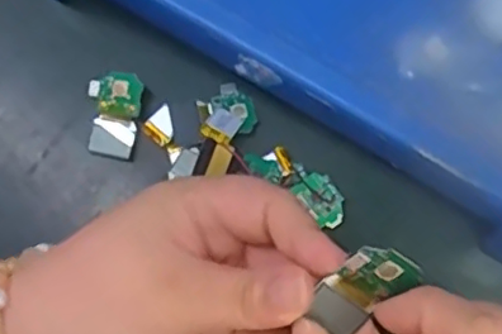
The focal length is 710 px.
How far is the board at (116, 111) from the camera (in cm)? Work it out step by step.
Edge pixels: (119, 72), (108, 158)
Actual span ≈ 4.1 cm
Apparent span = √((119 − 108)² + (158 − 72)²) = 87 px
Depth = focal length × actual span / apparent span = 710 × 4.1 / 87 = 33.5 cm
